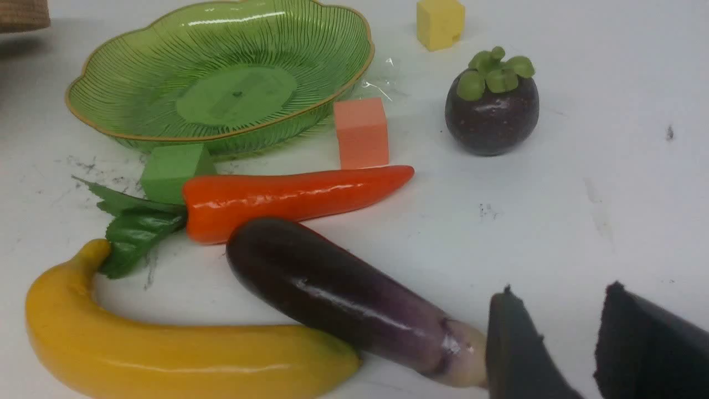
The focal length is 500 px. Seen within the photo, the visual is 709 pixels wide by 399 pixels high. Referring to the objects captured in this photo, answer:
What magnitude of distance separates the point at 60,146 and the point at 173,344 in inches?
11.00

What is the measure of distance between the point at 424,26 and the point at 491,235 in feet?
0.84

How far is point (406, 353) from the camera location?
0.22 meters

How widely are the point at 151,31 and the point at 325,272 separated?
13.55 inches

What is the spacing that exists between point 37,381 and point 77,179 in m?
0.17

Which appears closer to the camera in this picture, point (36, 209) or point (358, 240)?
point (358, 240)

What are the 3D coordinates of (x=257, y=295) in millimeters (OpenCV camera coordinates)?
(-56, 45, 261)

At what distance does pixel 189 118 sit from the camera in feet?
1.40

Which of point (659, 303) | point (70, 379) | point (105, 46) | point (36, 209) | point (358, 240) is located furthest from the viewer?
point (105, 46)

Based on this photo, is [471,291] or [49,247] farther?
[49,247]

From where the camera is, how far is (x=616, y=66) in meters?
0.43

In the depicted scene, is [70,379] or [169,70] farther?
[169,70]

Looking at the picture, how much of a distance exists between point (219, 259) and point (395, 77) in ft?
0.78

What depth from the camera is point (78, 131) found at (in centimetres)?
43.3

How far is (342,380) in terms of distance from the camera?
0.756ft

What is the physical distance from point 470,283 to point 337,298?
0.279 ft

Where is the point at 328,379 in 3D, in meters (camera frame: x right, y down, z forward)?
(-0.016, 0.076, 0.224)

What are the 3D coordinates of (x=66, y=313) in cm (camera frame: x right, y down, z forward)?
(-13.9, 4.9, 23.5)

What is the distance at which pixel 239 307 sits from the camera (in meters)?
0.28

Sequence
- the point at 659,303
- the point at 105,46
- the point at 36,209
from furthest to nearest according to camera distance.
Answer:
the point at 105,46
the point at 36,209
the point at 659,303

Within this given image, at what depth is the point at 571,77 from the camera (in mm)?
424

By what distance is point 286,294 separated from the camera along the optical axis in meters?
0.24

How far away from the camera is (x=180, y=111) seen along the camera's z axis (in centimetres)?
43.5
